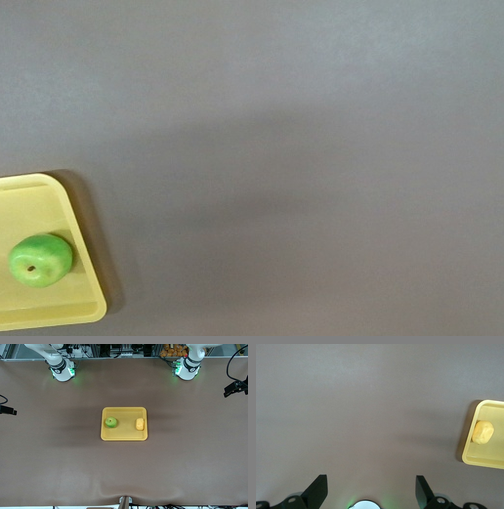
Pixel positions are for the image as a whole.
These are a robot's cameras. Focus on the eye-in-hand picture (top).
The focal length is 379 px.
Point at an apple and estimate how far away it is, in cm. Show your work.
Pixel: (40, 259)
Edges: (41, 234), (41, 287)
Span in the image = 287 − 234 = 53 px
Real span ≈ 8.1 cm
Depth = focal length × real span ÷ span in the image = 379 × 8.1 ÷ 53 = 57.9 cm
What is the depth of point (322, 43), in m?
0.51
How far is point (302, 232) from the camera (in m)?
0.61
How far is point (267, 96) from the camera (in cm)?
53.7
